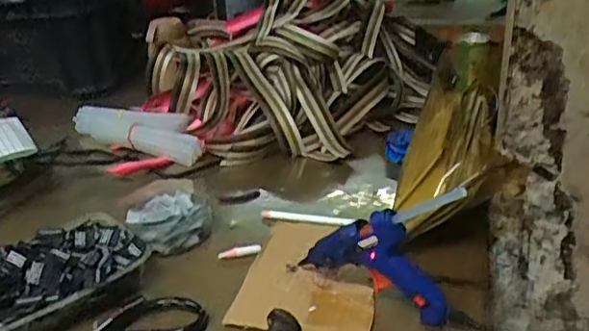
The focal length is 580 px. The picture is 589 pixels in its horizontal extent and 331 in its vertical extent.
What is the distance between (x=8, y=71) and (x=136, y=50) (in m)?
0.222

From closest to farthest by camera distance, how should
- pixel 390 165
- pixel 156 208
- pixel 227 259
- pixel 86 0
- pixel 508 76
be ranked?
1. pixel 508 76
2. pixel 227 259
3. pixel 156 208
4. pixel 390 165
5. pixel 86 0

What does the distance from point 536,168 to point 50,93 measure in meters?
0.858

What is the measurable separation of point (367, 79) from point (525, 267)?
15.34 inches

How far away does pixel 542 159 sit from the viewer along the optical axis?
50.8 cm

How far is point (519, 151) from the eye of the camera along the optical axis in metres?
0.528

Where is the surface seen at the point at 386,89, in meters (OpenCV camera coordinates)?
(0.150, -0.124, 0.957)

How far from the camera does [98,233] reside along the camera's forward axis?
0.594m

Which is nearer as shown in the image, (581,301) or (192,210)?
(581,301)

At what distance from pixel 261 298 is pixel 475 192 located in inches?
8.84

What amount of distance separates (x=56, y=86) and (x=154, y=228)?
1.793ft

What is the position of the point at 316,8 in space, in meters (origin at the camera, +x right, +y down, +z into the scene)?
(0.039, -0.284, 1.057)

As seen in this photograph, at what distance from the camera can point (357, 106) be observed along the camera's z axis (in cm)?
91.3

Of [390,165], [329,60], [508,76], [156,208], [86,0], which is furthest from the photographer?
[86,0]

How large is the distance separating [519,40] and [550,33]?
0.96 inches

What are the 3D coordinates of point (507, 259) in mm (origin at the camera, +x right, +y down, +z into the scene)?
(230, 101, 632)

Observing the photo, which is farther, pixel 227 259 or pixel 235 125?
pixel 235 125

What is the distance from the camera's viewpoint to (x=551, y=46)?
0.473 meters

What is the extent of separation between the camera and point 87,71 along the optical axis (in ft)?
3.512

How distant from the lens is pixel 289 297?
21.15 inches

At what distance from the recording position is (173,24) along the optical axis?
3.385 feet

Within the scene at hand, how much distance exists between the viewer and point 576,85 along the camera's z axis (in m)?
0.471

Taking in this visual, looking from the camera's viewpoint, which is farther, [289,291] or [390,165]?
[390,165]
